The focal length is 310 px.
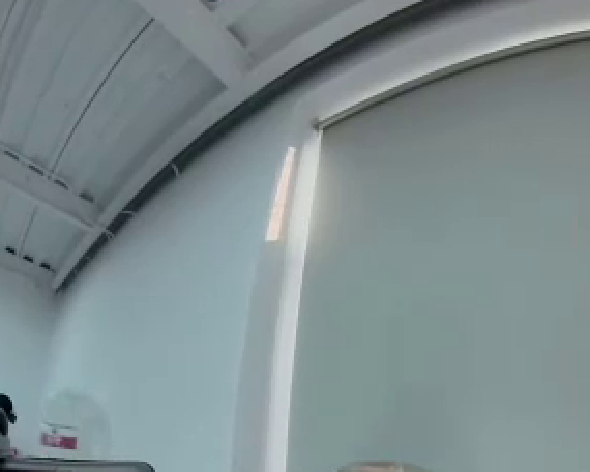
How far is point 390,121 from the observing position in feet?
4.040

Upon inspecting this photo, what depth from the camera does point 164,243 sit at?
164.9cm

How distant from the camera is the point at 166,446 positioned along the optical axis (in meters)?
0.874

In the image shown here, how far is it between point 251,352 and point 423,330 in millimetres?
465

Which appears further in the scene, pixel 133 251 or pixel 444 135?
pixel 133 251

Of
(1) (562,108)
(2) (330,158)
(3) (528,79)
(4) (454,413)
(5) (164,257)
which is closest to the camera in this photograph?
(4) (454,413)

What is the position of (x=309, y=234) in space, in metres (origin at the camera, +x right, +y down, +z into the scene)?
(0.051, -0.004, 1.148)

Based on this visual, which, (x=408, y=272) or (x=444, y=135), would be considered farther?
(x=444, y=135)

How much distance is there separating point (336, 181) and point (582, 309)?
940 mm

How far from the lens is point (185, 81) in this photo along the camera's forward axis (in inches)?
70.21

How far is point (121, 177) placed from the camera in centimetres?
243.0

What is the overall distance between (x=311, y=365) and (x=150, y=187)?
6.504ft

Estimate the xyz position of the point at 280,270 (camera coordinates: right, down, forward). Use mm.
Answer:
(-48, 108, 1030)

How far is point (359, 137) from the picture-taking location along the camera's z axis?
129.8 cm

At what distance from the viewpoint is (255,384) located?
0.792 m

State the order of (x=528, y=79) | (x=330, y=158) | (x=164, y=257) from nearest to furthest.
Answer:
(x=528, y=79)
(x=330, y=158)
(x=164, y=257)

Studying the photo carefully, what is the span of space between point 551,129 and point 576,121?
85 millimetres

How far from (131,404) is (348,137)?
4.655ft

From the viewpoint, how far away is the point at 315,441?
2.270ft

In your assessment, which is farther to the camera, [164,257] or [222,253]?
[164,257]

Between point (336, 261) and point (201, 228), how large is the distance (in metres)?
0.681

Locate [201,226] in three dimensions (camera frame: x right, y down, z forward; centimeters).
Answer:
(-40.2, -4.6, 141.3)

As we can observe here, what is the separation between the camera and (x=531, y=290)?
21.74 inches
